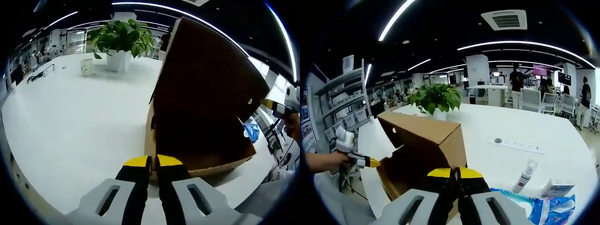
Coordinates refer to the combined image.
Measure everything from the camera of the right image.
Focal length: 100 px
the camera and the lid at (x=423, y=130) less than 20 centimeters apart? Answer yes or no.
yes
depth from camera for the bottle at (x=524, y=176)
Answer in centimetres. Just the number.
16.7
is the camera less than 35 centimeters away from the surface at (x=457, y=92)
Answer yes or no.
no
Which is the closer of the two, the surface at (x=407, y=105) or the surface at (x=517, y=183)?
surface at (x=517, y=183)
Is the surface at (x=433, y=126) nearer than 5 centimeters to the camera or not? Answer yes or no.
no
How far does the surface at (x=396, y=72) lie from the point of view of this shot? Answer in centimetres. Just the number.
483.5
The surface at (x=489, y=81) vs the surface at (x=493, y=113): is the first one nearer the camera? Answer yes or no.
no
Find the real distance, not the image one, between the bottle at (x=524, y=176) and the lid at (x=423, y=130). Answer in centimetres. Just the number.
24.7
